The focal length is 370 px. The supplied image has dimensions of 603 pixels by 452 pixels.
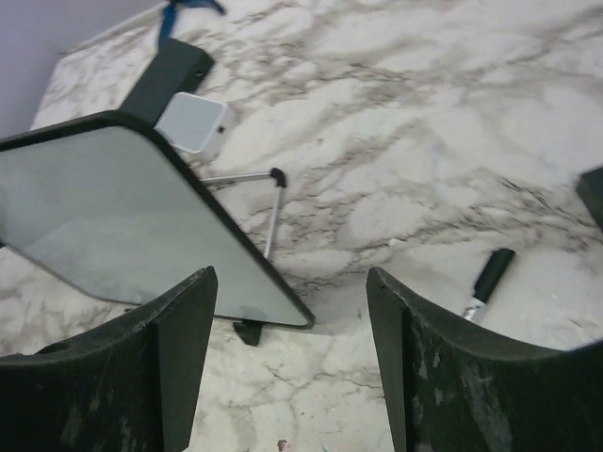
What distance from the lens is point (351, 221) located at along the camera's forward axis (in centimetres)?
32.9

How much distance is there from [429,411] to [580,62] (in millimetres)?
327

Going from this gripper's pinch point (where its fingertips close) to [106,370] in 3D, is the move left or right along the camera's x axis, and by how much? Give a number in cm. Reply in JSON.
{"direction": "left", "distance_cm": 3.2}

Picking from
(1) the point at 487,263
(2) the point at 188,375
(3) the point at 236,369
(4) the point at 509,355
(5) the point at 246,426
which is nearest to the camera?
(4) the point at 509,355

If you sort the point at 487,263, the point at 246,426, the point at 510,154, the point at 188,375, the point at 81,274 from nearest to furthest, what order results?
1. the point at 188,375
2. the point at 487,263
3. the point at 510,154
4. the point at 246,426
5. the point at 81,274

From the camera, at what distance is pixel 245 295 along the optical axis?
0.276 metres

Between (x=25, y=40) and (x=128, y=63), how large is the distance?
1.063 feet

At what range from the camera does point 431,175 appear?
1.014ft

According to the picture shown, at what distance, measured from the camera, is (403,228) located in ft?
1.001

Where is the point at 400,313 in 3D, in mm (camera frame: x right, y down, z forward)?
(26, 22, 98)

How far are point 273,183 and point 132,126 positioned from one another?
0.234 meters

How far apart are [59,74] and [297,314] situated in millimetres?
767

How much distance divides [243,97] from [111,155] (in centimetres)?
30.2

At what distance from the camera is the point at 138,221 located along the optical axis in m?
0.228

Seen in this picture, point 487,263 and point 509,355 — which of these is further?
point 487,263

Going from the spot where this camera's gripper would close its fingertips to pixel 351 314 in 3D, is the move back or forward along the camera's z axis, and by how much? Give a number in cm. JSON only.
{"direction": "forward", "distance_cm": 15.2}

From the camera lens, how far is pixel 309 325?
0.963 ft

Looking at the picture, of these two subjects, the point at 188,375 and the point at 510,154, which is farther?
the point at 510,154

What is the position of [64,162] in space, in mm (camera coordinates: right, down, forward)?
(-129, -36, 197)

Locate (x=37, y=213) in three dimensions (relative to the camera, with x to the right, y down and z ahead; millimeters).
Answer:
(-196, -11, 267)

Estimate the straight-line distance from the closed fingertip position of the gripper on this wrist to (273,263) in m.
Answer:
0.206

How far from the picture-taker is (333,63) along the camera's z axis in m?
0.401

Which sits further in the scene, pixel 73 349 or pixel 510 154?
pixel 510 154

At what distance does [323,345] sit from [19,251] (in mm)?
313

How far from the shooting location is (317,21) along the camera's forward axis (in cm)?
43.6

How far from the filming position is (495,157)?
29.0 centimetres

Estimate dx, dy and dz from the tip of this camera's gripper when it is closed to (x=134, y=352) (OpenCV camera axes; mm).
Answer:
(-32, 8, -69)
